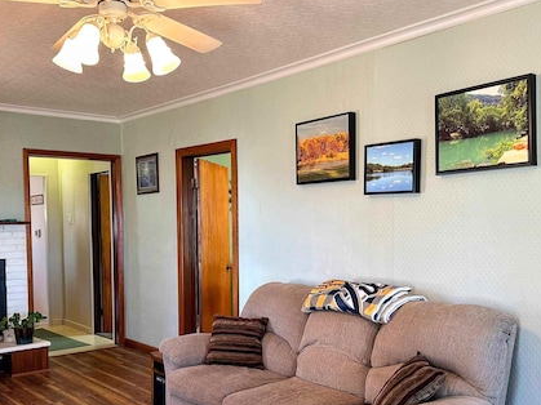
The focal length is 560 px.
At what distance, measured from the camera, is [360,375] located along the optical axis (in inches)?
118

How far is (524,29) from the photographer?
2905 mm

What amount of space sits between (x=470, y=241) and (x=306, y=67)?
5.93 feet

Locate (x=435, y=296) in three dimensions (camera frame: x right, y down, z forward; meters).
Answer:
(0.98, 0.56, 3.24)

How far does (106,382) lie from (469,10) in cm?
403

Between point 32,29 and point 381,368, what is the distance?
2.74 m

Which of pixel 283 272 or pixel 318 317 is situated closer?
pixel 318 317

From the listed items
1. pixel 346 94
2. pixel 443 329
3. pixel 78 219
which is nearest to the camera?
pixel 443 329

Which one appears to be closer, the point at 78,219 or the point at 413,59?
the point at 413,59

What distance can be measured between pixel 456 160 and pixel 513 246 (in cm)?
57

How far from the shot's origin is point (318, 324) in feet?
11.1

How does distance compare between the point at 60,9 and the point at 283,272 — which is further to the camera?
the point at 283,272

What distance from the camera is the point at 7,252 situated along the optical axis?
5.46 meters

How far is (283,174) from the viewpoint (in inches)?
172

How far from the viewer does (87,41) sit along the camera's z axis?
228cm

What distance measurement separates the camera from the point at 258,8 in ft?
9.99

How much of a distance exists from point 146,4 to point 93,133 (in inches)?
160

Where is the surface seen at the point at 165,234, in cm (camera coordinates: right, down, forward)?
(-107, 33, 567)

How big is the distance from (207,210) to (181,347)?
2181 mm

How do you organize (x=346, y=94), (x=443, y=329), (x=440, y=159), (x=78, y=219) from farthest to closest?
1. (x=78, y=219)
2. (x=346, y=94)
3. (x=440, y=159)
4. (x=443, y=329)

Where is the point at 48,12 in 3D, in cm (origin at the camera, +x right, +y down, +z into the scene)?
(-117, -100, 303)

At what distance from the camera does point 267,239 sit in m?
4.51

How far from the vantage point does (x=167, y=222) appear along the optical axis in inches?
223
